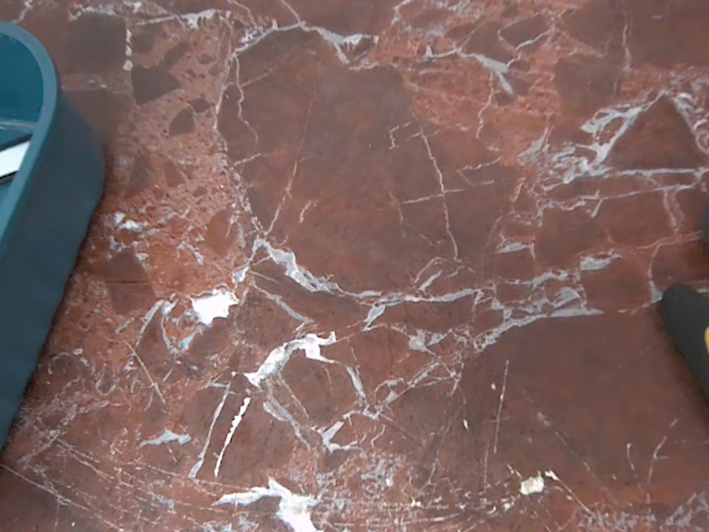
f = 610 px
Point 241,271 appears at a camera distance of 29.4 centimetres.
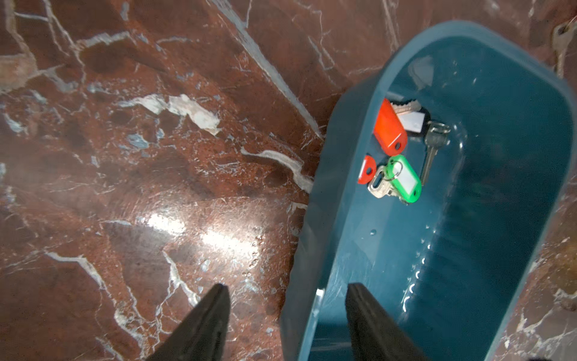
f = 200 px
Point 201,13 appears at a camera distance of 11.8 centimetres.
